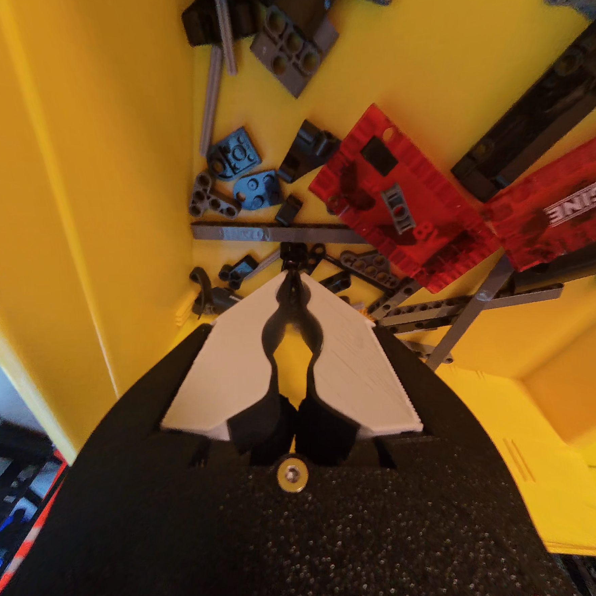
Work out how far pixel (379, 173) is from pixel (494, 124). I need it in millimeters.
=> Approximately 51mm
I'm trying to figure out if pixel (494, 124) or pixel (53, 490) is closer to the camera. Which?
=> Pixel (494, 124)
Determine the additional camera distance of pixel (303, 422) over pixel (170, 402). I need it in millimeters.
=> Approximately 53mm
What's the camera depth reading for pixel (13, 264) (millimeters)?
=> Approximately 62mm
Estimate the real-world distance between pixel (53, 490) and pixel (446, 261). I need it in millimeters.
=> Approximately 2329mm
